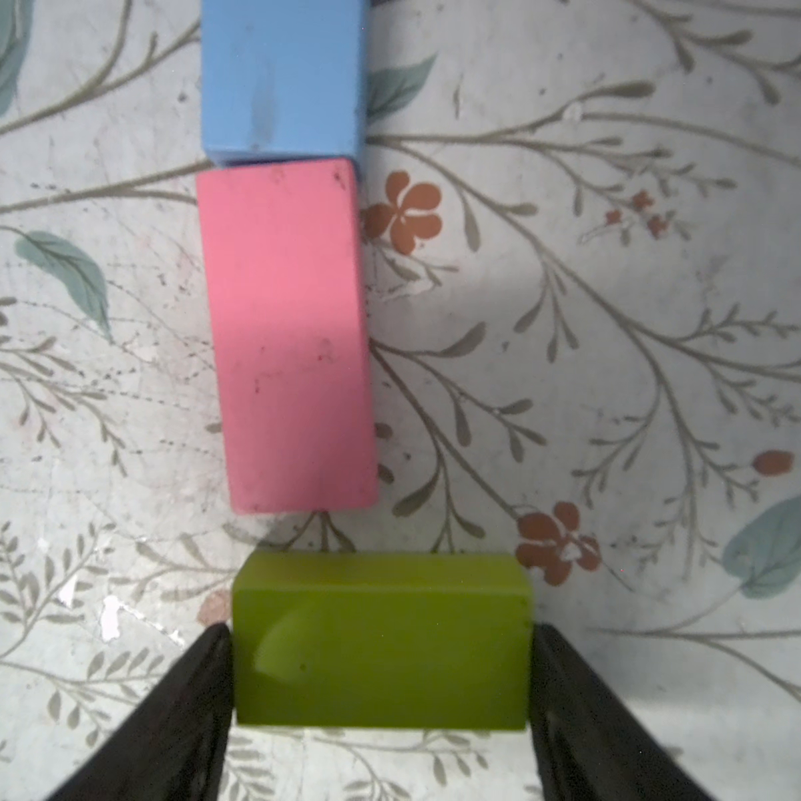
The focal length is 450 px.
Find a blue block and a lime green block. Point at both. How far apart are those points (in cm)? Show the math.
Blue block: at (280, 75), depth: about 7.8 cm
Lime green block: at (382, 638), depth: about 8.9 cm
Gap across the image: about 9.9 cm
Depth gap = 8.9 - 7.8 = 1.1 cm
Total distance = sqrt(gap across the image^2 + depth gap^2) = sqrt(9.9^2 + 1.1^2) = 10.0 cm
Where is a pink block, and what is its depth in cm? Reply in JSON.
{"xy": [292, 332], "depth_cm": 8.3}
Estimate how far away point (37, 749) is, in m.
0.112
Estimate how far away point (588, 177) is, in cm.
9.3
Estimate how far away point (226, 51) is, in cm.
7.8
